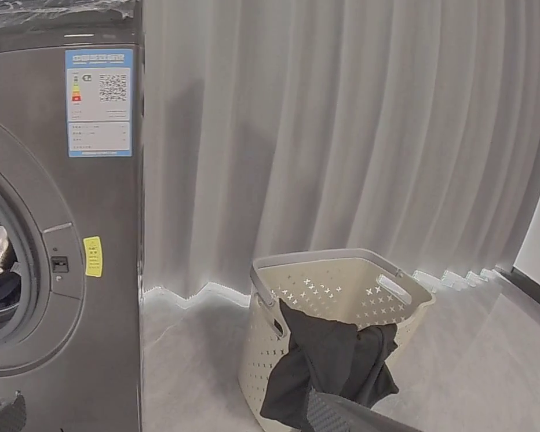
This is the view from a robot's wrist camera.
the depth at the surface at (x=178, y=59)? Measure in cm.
77.3 cm.

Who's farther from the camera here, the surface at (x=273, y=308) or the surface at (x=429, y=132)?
The surface at (x=429, y=132).

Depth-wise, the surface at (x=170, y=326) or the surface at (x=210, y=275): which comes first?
The surface at (x=170, y=326).

